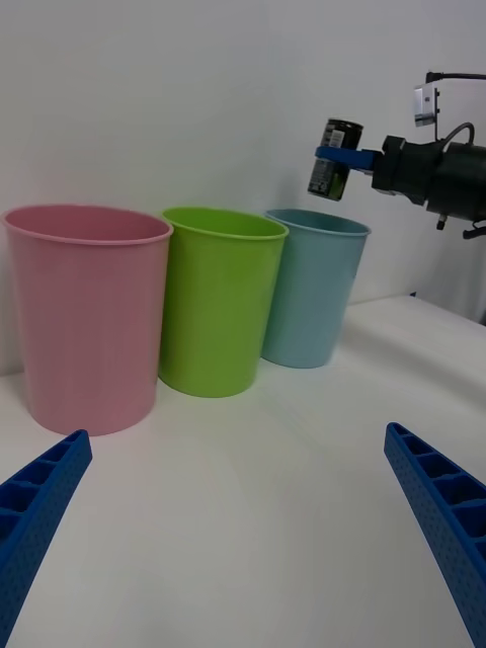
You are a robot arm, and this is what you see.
A straight line from point (178,34) to the can near (333,171) would be 25.0 centimeters long.
Comparing how far point (141,509) and point (167,383) are from the camera, the nearer is point (141,509).
Comparing how far point (178,34) and point (57,350) are from the camera, the nearer is point (57,350).
The depth of the can near (333,171) is 49.4 centimeters.
Point (451,214) has a depth from the camera of 42.9 centimeters.
The distance between the camera and point (52,437) comes out to 41.2 centimeters.
From the viewpoint of this photo, point (373,80) is 68.6 centimeters away.
